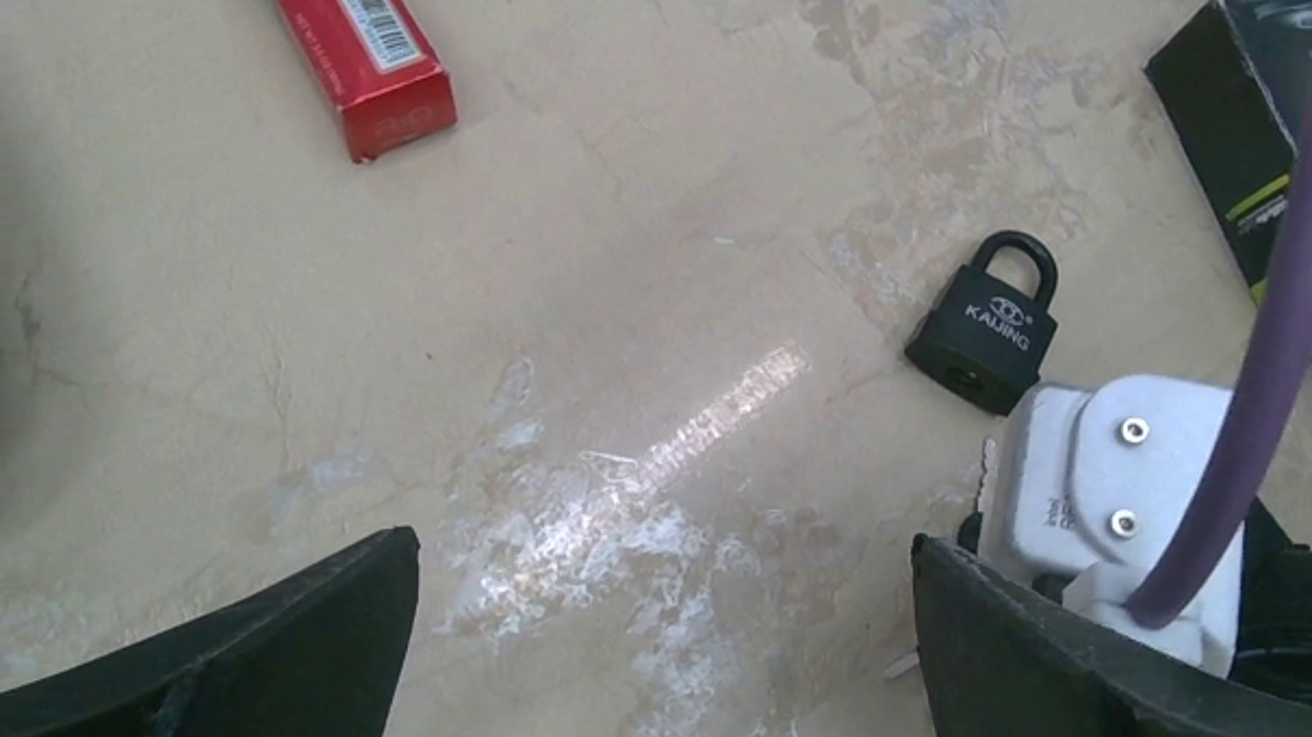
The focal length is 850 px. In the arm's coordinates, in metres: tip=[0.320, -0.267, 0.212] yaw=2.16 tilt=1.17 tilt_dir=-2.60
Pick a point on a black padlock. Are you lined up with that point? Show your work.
Black padlock: pixel (985, 337)
Spot straight below the gripper: (619, 636)
Gap right in the image ≈ 0.153 m
Gap up in the image ≈ 0.125 m
Image right, in the arm's axes = (cos(yaw), sin(yaw)) = (cos(2.16), sin(2.16)) = (-0.556, 0.831)
Image up, in the arm's axes = (-sin(yaw), cos(yaw)) = (-0.831, -0.556)
Move = gap right × image right + gap up × image up = 0.153 × (-0.556, 0.831) + 0.125 × (-0.831, -0.556) = (-0.189, 0.058) m
New position = tip + move = (0.320, -0.267) + (-0.189, 0.058) = (0.131, -0.209) m
Distance to move = √((-0.189)² + 0.058²) = 0.198 m
Lined up (within 0.02 m)? 0.198 ≥ 0.02, so no
